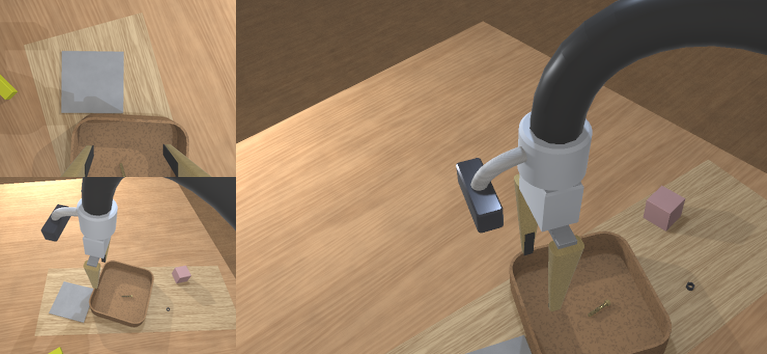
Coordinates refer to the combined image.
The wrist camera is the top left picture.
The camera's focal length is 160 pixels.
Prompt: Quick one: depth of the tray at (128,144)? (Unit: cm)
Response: 26.7 cm

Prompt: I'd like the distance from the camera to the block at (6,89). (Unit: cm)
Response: 25.2 cm

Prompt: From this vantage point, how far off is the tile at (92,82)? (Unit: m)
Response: 0.267 m

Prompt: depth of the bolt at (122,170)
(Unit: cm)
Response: 26.1 cm

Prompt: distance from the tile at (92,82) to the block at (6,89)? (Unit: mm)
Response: 138 mm

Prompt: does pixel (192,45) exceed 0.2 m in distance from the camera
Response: yes

